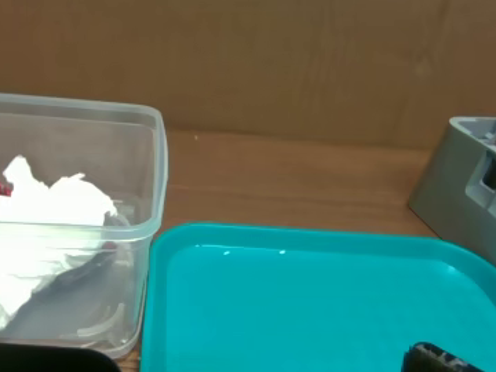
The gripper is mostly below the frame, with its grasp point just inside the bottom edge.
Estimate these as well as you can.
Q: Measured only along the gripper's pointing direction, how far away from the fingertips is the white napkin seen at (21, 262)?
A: Approx. 17.4cm
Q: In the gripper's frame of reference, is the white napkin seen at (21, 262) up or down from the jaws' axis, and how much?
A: 9.1cm down
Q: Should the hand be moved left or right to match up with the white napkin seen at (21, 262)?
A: Left
